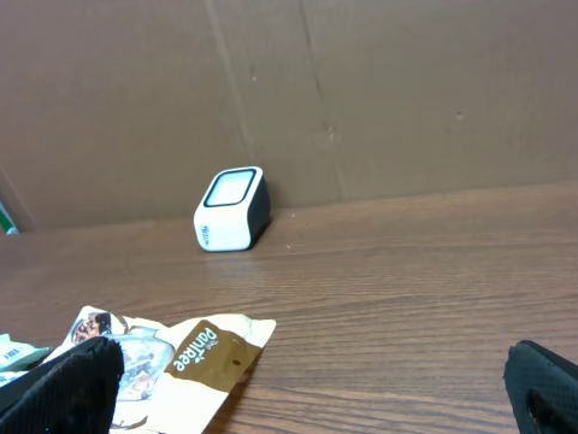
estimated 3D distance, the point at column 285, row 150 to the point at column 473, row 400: 0.473 metres
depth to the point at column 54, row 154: 0.851 metres
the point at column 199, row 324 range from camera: 0.374 metres
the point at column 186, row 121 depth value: 0.695 metres
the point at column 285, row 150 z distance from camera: 0.651 metres
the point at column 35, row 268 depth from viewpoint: 0.722 metres
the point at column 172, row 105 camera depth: 0.689 metres
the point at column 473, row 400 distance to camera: 0.270 metres
